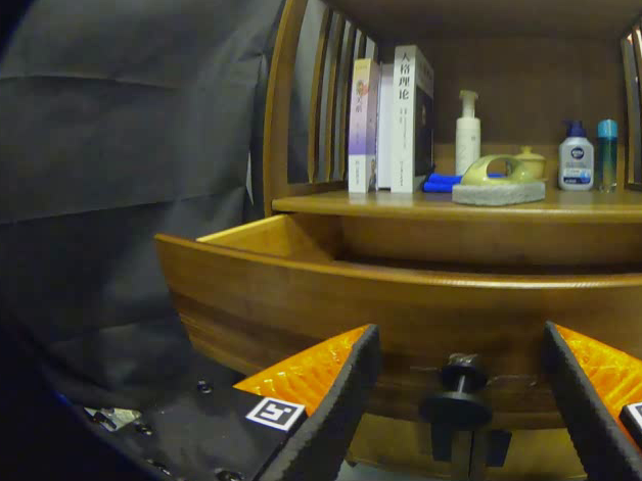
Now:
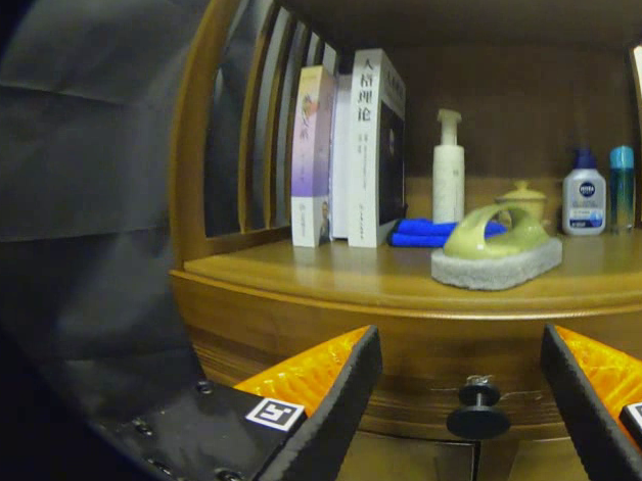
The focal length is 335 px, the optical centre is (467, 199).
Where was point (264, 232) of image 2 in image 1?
[324, 183]
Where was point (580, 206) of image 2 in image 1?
[572, 167]
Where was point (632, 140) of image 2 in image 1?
[620, 115]
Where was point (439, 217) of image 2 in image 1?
[460, 171]
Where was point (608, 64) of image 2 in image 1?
[602, 53]
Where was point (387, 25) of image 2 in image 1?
[419, 23]
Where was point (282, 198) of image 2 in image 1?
[340, 158]
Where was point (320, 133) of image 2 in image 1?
[370, 108]
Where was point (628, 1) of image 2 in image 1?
[608, 4]
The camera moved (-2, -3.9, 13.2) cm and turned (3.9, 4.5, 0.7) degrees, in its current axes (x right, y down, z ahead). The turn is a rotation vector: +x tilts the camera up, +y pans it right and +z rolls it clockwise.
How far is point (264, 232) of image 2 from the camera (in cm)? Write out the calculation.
Match in image 1: (324, 183)
Lens distortion: too large to triangulate
Depth ≈ 34.0 cm
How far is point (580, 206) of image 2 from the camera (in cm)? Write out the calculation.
Match in image 1: (572, 167)
Lens distortion: too large to triangulate
Depth ≈ 44.9 cm
